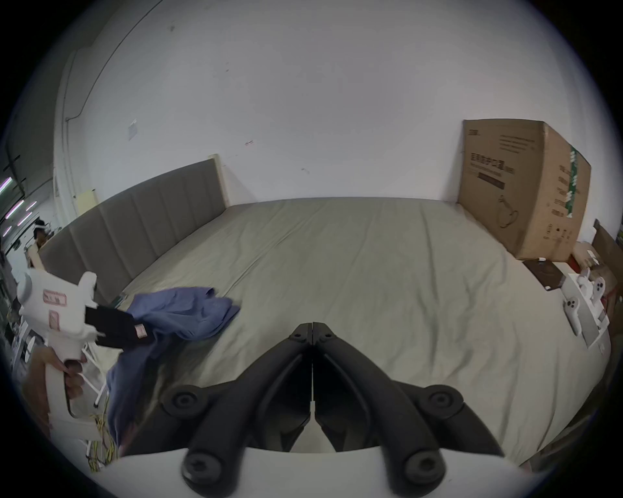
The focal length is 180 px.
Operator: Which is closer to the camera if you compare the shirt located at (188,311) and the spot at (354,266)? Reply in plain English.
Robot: Out of the shirt located at (188,311) and the spot at (354,266), closest to the camera is the shirt located at (188,311).
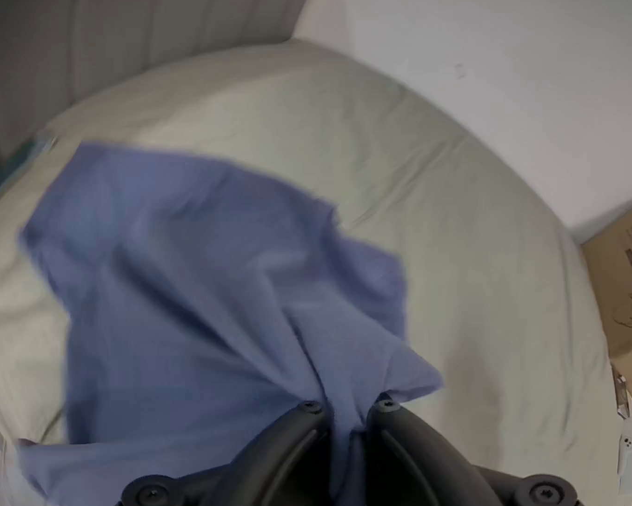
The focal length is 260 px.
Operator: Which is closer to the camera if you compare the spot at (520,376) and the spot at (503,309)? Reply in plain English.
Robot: Out of the spot at (520,376) and the spot at (503,309), closest to the camera is the spot at (520,376).
